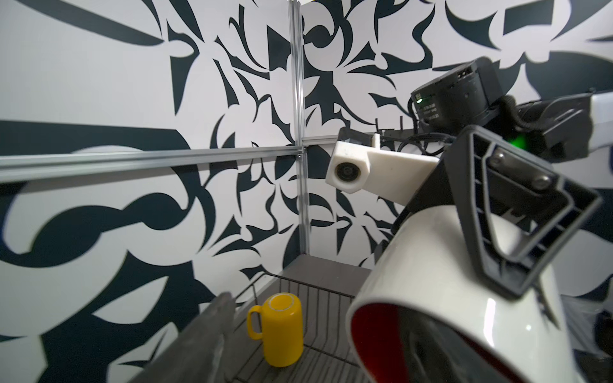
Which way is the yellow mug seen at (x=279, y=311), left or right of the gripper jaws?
left
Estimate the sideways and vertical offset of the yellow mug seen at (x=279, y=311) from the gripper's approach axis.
left: 0.063 m and down: 0.307 m
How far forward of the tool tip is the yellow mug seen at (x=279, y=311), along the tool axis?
0.203 m
